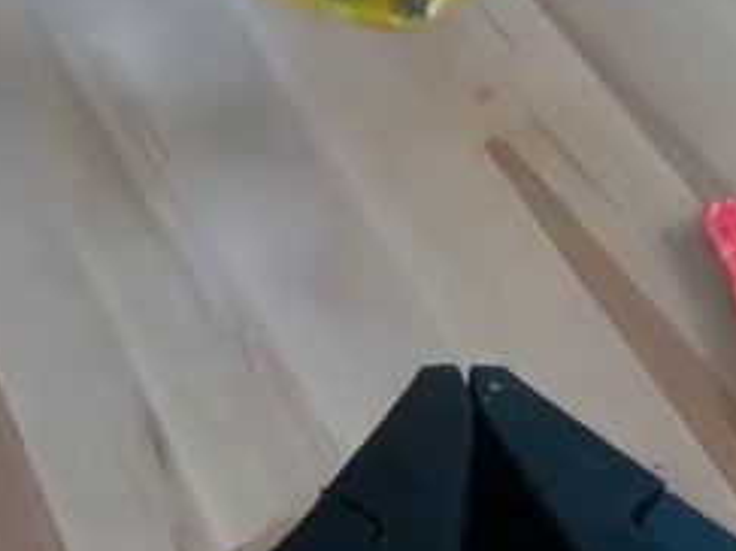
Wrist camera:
The distance from the camera to the surface at (534, 140) is 31.6 centimetres.
The camera's distance to the surface at (670, 334) comes out to 28.7 centimetres.
The distance between the lens and the surface at (598, 546) is 6.7 centimetres.
A straight line from the surface at (49, 270) to the surface at (534, 140) would be 17.1 centimetres long.
Going straight from the surface at (598, 546) to the surface at (325, 528) covers 1.9 centimetres.
Of the surface at (49, 270) and the surface at (325, 528), nearest the camera position is the surface at (325, 528).
The segment joining the surface at (670, 334) and the surface at (216, 546) has a length of 14.9 centimetres.
The camera is separated from the surface at (216, 546) by 29.8 centimetres.
